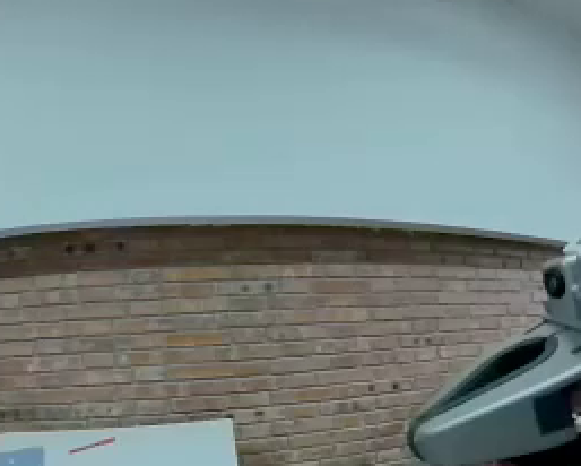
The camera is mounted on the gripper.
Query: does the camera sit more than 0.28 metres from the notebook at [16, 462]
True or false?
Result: True
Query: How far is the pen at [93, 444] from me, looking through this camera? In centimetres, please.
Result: 76.0
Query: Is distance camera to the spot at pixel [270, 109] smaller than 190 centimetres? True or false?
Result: True
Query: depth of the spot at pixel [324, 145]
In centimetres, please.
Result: 133.1
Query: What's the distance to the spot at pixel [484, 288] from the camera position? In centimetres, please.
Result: 145.7
